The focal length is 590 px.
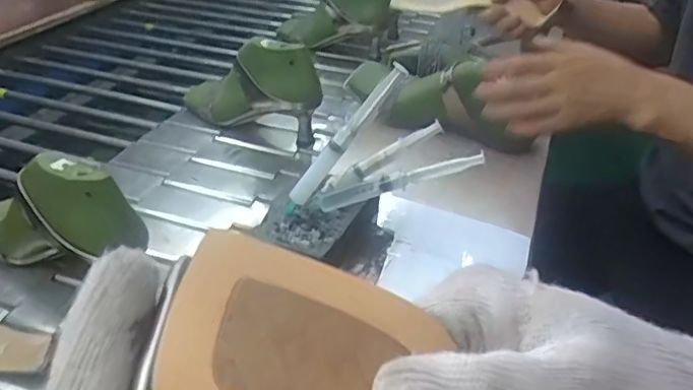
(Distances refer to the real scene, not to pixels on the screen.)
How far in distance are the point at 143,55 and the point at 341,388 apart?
1089 millimetres

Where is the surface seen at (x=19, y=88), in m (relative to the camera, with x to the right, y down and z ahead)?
(-0.547, -0.178, 0.996)

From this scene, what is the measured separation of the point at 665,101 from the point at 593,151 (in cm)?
31.0

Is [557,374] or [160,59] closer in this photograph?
[557,374]

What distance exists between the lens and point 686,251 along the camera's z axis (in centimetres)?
81.6

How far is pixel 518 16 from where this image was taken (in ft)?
2.72

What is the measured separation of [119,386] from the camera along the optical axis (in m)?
0.14

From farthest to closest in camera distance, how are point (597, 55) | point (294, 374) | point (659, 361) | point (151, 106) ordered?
1. point (151, 106)
2. point (597, 55)
3. point (659, 361)
4. point (294, 374)

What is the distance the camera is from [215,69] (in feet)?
3.40

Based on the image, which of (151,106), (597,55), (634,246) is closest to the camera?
(597,55)

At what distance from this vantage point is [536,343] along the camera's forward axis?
19.3 cm

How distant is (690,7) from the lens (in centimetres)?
83.8

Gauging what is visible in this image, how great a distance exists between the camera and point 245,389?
156 millimetres

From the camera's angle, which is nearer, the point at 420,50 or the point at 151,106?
the point at 420,50

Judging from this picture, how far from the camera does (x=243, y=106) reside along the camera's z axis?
2.808ft

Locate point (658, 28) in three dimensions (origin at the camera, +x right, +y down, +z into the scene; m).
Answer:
(0.520, -0.276, 0.988)

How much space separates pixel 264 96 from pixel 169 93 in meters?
0.25

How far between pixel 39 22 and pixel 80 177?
82.0cm

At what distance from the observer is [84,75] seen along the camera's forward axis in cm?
103.7

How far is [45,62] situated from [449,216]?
856 mm

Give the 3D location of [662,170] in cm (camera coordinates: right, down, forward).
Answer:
(47.4, -3.7, 89.4)

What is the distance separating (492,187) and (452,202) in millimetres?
85
